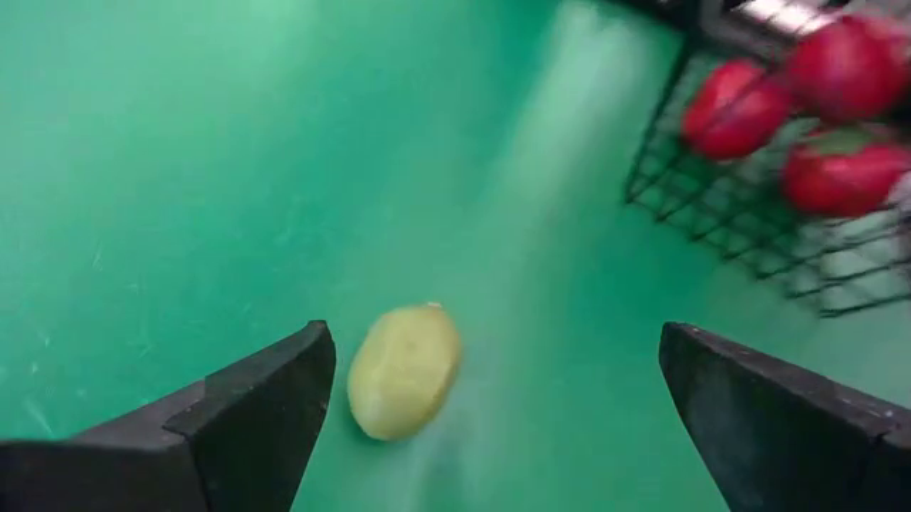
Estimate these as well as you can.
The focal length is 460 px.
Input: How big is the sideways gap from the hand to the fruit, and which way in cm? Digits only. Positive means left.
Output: 3.1
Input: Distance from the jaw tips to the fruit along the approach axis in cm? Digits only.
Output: 5.6
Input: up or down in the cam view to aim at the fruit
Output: down
